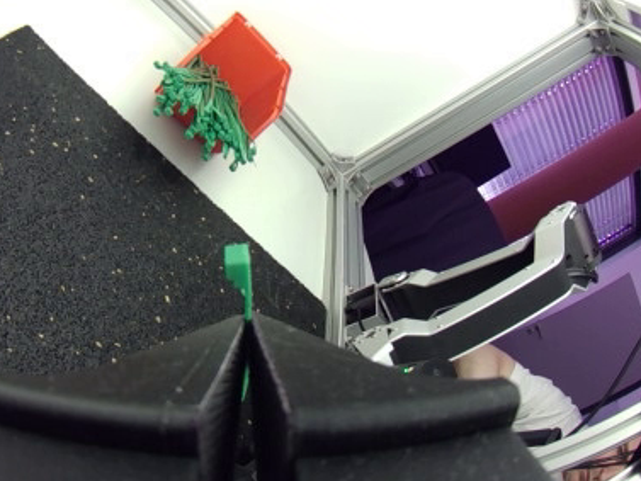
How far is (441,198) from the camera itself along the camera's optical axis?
3.526 ft

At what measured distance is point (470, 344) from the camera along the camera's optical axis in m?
0.325

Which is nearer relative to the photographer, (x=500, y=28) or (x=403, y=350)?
(x=403, y=350)

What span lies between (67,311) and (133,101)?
306 mm

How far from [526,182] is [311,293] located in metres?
2.248

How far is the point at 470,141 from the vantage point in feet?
6.061

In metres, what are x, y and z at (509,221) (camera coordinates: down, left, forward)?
(-0.107, -1.283, 2.380)

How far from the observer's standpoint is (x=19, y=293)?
0.224 metres

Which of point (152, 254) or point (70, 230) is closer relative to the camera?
point (70, 230)

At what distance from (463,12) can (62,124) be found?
2.400ft

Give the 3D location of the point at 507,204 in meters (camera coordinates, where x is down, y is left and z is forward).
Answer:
(-0.216, -1.262, 2.358)

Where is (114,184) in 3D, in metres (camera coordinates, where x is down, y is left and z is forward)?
(-0.057, 0.208, 0.349)

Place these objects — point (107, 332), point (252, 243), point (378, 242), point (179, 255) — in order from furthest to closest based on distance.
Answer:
point (378, 242) → point (252, 243) → point (179, 255) → point (107, 332)

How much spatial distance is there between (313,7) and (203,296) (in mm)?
586

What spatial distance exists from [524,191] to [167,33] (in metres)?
2.366

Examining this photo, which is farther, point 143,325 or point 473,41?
point 473,41

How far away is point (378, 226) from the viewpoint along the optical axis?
1138mm

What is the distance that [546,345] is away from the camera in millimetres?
2906

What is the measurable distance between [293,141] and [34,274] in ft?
2.110

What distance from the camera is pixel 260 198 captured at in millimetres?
606

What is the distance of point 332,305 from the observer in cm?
60.8

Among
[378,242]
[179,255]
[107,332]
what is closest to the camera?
[107,332]

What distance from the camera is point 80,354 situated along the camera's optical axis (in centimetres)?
25.1
